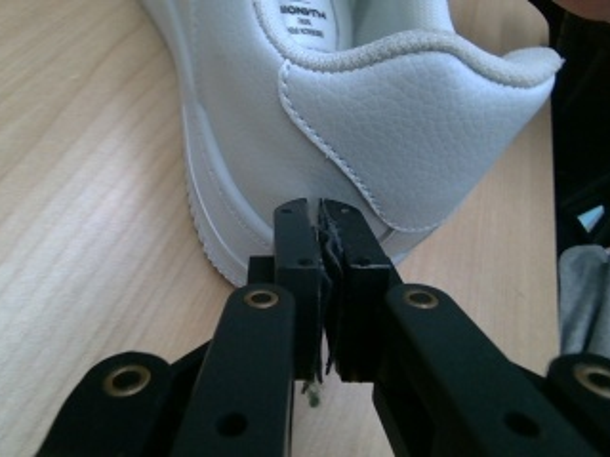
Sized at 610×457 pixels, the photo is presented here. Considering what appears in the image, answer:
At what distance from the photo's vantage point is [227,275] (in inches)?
5.75

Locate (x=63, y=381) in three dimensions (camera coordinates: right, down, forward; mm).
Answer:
(-70, 44, 114)

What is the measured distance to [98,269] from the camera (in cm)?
13.2

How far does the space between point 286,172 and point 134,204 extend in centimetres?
6.9

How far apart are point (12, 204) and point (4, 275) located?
25mm

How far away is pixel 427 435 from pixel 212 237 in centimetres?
9.7

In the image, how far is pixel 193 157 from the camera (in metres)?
0.149

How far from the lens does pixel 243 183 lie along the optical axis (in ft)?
0.410

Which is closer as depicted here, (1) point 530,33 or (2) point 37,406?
(2) point 37,406

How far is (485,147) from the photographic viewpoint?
0.114 metres

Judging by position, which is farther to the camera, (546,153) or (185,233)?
(546,153)

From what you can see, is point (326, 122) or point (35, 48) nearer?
point (326, 122)

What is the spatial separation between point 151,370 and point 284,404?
2.1 centimetres

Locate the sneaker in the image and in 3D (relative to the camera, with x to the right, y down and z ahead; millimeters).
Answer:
(403, 122), at (21, -23, 92)

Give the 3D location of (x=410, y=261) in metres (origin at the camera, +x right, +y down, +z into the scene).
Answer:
(0.049, 0.015, 0.196)

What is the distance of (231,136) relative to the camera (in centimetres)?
13.1

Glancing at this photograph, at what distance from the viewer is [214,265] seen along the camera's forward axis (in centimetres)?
15.0

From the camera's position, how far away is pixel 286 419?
0.050 meters
